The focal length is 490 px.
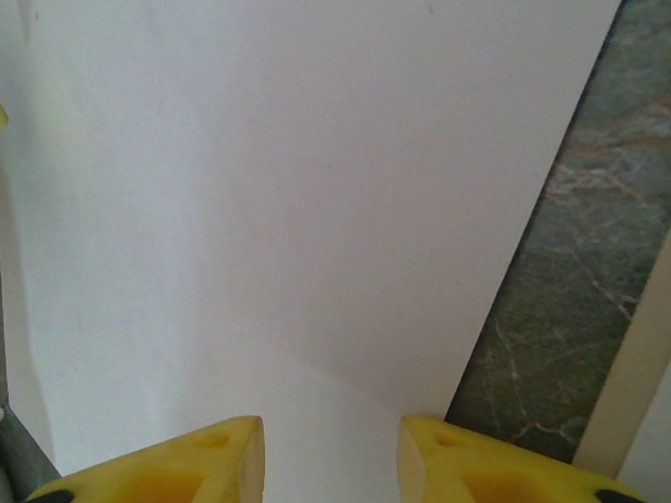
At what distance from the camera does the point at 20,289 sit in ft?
0.703

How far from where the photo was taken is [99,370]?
17.8cm

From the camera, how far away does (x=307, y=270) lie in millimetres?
103

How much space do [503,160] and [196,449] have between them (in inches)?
2.53

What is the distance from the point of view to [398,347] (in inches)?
3.65

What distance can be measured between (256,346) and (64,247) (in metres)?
0.101

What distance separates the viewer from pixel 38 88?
0.166 meters

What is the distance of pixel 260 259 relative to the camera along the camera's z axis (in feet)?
0.368

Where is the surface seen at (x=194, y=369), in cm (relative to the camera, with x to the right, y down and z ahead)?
(-4.0, 3.3, 13.8)

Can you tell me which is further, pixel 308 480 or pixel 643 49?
pixel 308 480

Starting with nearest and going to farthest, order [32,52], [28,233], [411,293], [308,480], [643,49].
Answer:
1. [643,49]
2. [411,293]
3. [308,480]
4. [32,52]
5. [28,233]

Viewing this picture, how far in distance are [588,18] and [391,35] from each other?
3.0cm

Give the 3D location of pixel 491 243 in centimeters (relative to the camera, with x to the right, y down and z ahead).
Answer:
(2.5, -0.1, 7.7)

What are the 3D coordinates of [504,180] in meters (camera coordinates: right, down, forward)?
(0.026, -0.011, 0.075)

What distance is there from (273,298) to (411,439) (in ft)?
0.151

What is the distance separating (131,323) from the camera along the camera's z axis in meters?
0.156

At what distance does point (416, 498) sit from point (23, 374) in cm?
22.8

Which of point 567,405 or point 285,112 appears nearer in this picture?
point 567,405

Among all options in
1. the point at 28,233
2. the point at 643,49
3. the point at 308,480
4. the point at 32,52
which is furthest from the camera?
the point at 28,233

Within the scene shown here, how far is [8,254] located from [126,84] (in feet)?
0.426

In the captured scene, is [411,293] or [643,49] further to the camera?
[411,293]

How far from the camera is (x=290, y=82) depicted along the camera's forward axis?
9.7cm

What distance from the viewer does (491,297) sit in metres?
0.079
